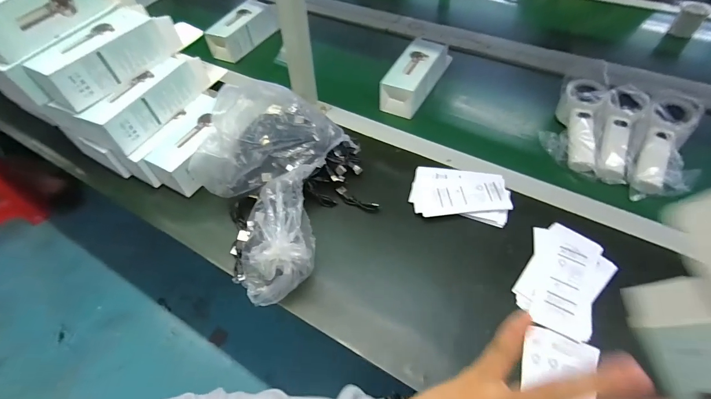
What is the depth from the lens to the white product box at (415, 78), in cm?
66.2
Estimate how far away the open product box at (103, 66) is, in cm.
52.2
